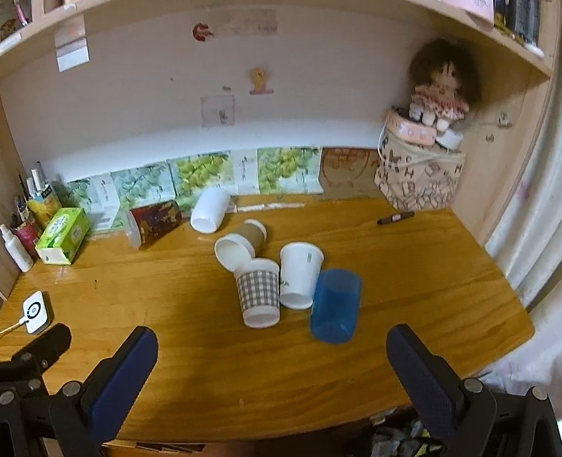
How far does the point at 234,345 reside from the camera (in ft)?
1.214

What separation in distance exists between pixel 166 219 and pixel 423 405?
0.532 metres

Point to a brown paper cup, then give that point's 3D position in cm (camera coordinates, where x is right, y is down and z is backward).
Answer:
[240,243], at (-6.4, 2.4, -43.6)

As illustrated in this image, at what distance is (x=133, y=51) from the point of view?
1.343 ft

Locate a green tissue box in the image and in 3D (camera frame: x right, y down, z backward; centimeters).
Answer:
(63, 235), at (-45.7, 0.5, -44.6)

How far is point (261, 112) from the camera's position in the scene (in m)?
0.561

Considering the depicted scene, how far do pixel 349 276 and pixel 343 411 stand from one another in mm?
197

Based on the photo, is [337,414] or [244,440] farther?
[337,414]

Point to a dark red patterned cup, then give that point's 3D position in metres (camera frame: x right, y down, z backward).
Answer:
(153, 223), at (-0.246, -0.013, -0.494)

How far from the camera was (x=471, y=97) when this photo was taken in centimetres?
46.4

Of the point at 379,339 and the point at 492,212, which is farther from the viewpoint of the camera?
the point at 492,212

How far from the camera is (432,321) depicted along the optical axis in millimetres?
399

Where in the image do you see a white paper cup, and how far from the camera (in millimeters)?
(298, 274), 403 millimeters

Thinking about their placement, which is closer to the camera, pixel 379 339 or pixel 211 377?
pixel 211 377

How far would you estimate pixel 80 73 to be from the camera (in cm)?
39.8

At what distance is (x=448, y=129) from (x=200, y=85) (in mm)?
551

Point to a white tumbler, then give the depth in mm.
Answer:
(210, 209), 528 mm

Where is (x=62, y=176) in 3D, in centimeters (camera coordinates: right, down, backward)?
(-55.2, -14.6, -53.0)

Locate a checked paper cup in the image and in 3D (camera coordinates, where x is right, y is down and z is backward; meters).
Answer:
[258,295], at (-0.031, 0.093, -0.374)

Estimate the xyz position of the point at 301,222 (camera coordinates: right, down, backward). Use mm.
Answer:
(43, -12, -582)

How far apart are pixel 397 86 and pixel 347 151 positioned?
21.4 centimetres

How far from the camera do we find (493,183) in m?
0.488

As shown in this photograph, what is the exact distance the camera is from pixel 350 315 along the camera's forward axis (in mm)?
357
